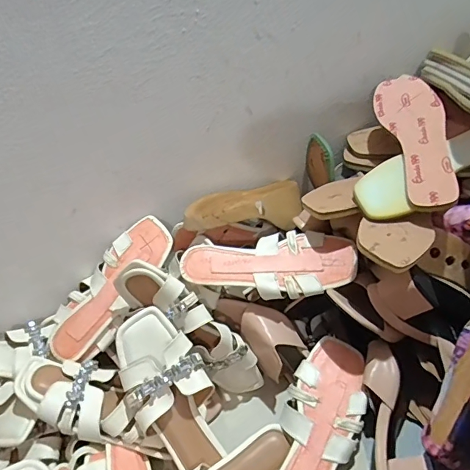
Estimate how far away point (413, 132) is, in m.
0.582
